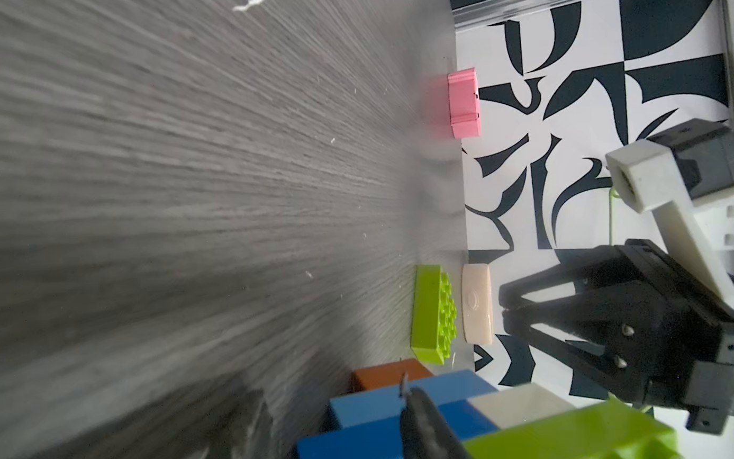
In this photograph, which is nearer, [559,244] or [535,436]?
[535,436]

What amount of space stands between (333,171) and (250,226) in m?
0.061

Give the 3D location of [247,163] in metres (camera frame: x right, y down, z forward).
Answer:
(-0.034, -0.017, 0.095)

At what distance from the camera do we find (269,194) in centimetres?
10.5

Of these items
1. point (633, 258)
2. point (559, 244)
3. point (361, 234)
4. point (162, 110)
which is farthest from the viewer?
point (559, 244)

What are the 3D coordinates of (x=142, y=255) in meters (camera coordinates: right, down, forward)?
(-0.044, 0.005, 0.065)

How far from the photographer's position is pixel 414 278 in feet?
0.943

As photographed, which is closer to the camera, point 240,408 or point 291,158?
point 240,408

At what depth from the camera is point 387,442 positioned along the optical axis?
0.113 m

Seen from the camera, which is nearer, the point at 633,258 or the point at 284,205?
the point at 284,205

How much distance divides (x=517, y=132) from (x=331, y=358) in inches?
28.89

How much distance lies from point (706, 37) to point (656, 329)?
72.4 centimetres

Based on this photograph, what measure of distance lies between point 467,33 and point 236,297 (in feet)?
2.801

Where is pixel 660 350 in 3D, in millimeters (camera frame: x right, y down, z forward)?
(155, 60, 213)

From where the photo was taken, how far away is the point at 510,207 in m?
0.765

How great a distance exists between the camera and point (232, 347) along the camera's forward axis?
0.089m

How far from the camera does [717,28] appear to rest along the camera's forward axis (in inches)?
26.03

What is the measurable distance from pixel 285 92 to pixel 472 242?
0.721 m

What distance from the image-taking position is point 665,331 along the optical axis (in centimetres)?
20.9

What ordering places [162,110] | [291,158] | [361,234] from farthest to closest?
[361,234], [291,158], [162,110]

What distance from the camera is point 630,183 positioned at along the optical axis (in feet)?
0.660

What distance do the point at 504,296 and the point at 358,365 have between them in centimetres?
13.9

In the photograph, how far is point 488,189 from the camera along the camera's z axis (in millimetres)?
779
